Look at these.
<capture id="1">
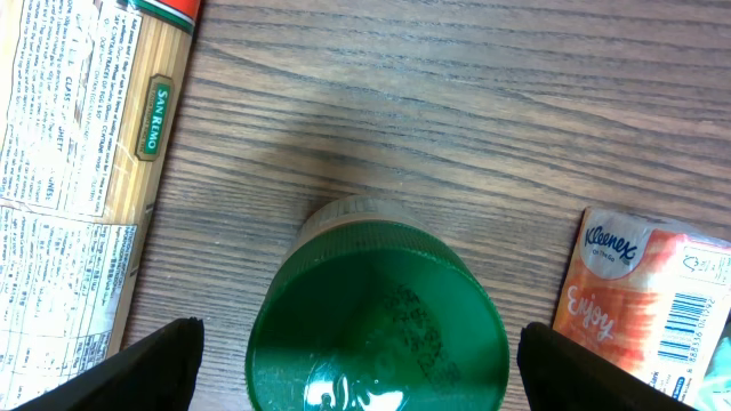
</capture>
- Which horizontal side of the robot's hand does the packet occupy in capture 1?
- right
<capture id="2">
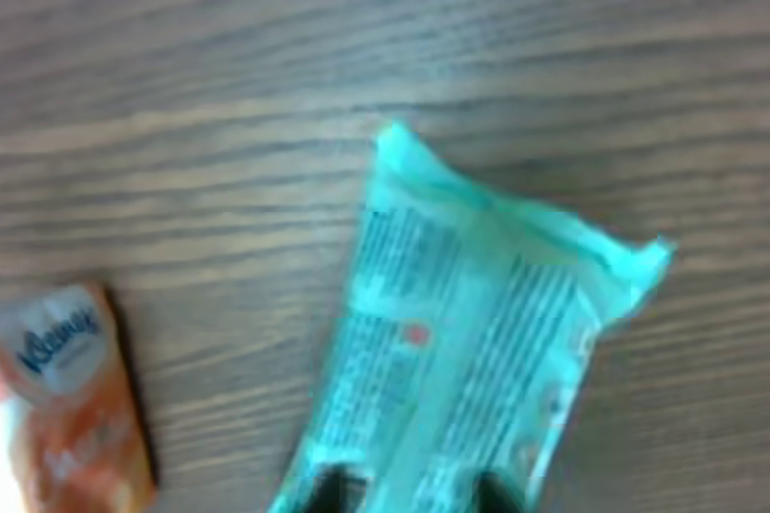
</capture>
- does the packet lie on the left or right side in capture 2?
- left
